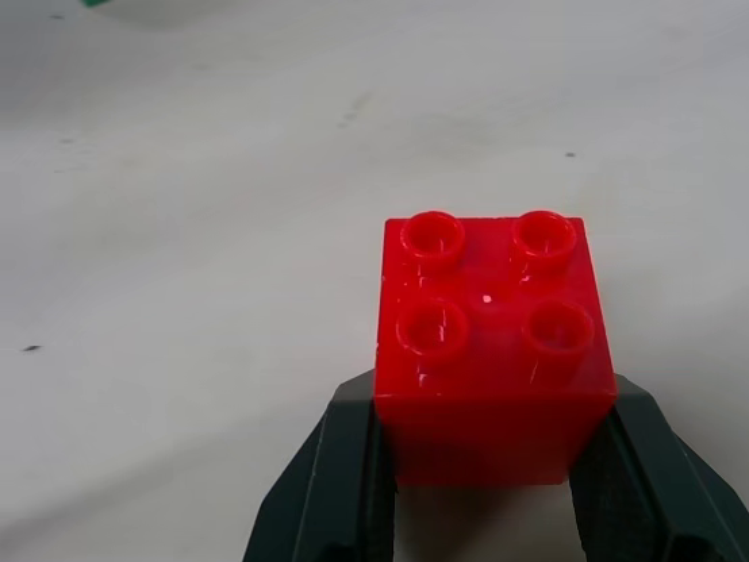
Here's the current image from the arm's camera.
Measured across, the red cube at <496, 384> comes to 3.2 cm.
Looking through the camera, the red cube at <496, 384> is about 7.0 cm away.
